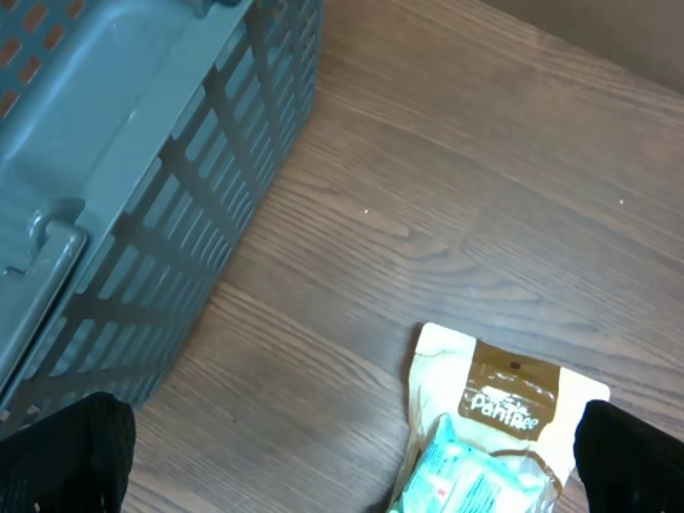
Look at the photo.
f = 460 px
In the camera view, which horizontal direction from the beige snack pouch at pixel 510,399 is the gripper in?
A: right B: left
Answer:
B
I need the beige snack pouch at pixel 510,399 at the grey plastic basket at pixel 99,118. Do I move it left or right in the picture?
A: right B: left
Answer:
B
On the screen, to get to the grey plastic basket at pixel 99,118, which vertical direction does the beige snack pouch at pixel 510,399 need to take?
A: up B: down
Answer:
A
